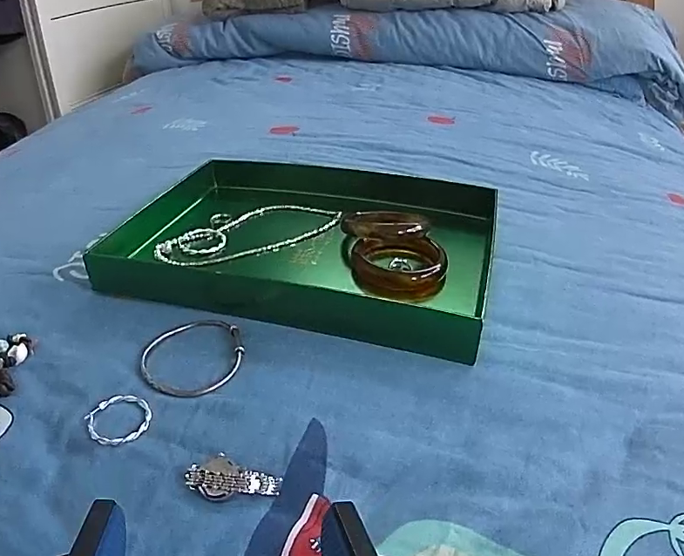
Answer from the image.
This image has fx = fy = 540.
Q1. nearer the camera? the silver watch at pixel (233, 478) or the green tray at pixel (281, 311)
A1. The silver watch.

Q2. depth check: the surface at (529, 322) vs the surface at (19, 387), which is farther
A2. The surface at (529, 322).

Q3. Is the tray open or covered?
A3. Open

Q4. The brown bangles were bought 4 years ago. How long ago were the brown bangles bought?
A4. 4 years ago

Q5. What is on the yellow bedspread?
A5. The bedspread is blue; it holds jewelry and a tray.

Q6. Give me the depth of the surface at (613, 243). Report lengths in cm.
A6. ~49.2 centimeters.

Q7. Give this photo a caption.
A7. Assorted jewelry lies in and around a shallow container on a bed.

